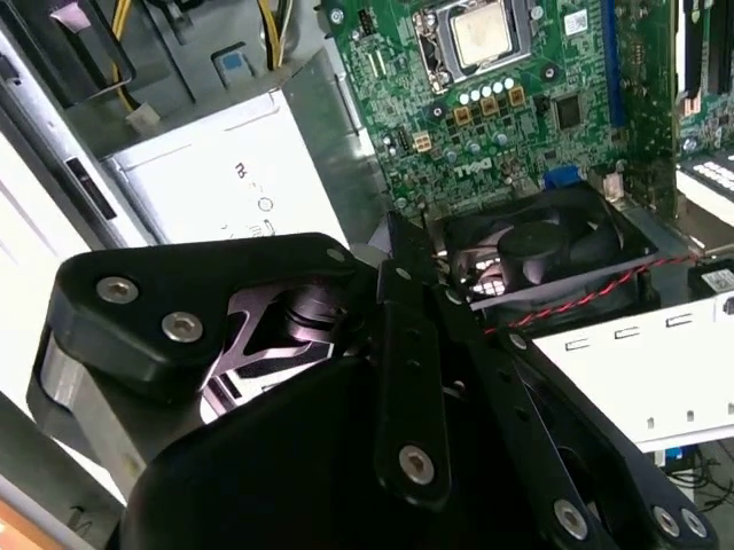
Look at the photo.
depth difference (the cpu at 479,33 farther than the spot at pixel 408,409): 20 centimetres
